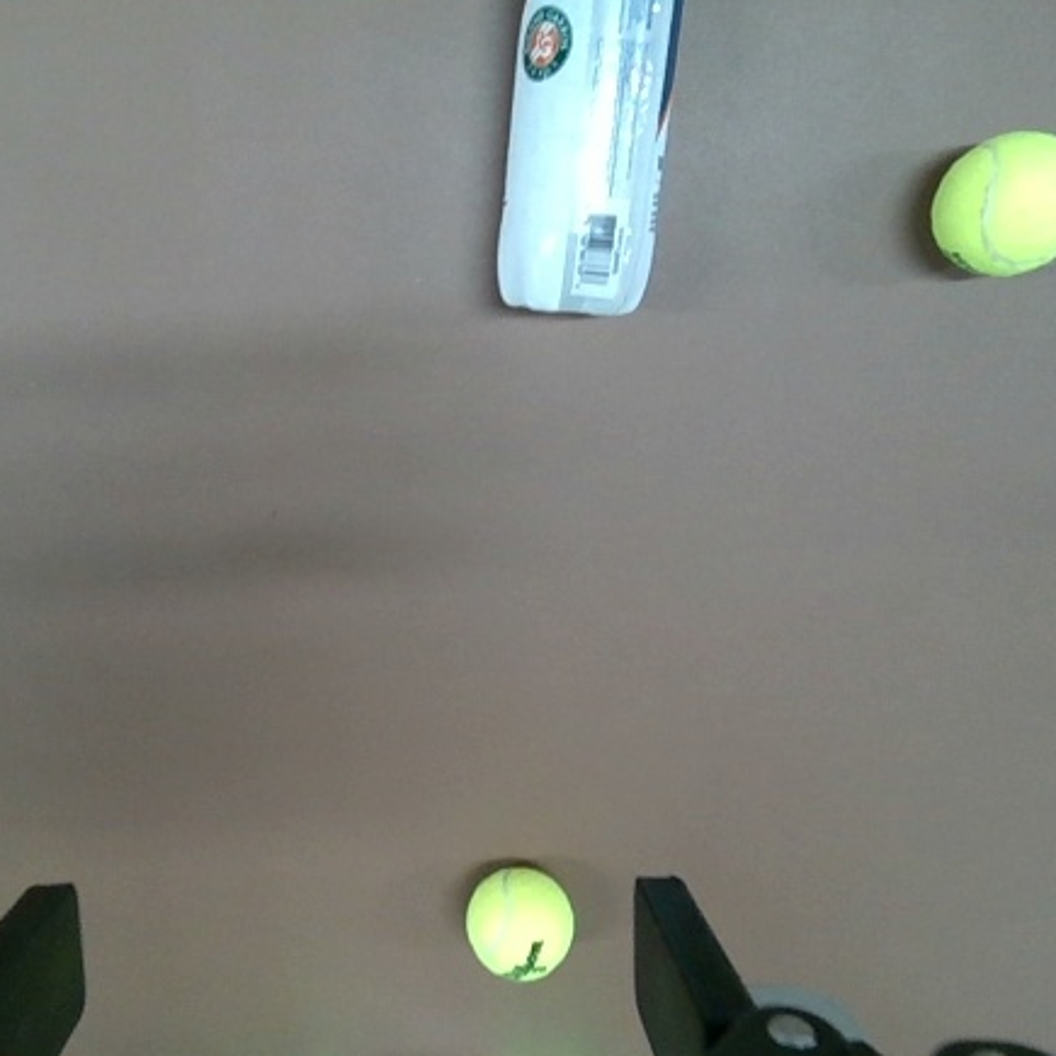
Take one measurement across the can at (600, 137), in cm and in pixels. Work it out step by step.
Physical span ≈ 7.0 cm
Opposite edges: (511, 128), (666, 145)
Span in pixels = √((666 - 511)² + (145 - 128)²) = 156 px
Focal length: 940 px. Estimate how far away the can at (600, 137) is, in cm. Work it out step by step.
Depth = focal length · physical span / span in pixels = 940 · 7.0 / 156 = 42.2 cm
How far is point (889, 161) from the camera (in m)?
0.478
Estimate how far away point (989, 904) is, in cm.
62.4
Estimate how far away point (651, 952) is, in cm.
13.9
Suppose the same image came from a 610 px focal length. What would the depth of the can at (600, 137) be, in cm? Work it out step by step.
Depth = focal length · physical span / span in pixels = 610 · 7.0 / 156 = 27.4 cm
